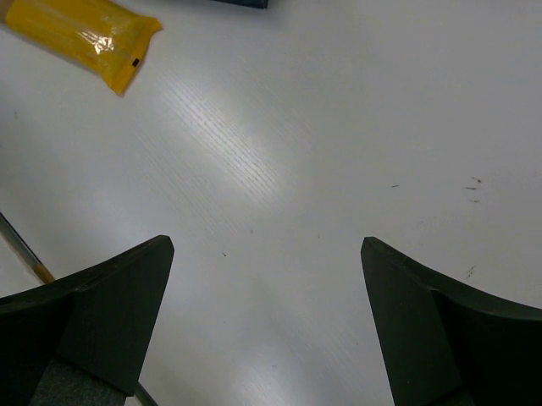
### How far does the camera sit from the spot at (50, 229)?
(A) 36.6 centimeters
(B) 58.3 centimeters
(A) 36.6 centimeters

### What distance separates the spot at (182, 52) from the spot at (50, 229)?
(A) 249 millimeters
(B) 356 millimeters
(A) 249 millimeters

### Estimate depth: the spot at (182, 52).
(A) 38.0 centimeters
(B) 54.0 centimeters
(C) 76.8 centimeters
(A) 38.0 centimeters

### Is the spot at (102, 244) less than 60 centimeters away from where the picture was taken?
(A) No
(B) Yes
(B) Yes

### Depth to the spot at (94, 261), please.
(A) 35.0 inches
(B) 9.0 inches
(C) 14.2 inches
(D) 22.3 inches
(C) 14.2 inches

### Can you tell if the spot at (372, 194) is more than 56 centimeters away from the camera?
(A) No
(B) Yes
(A) No

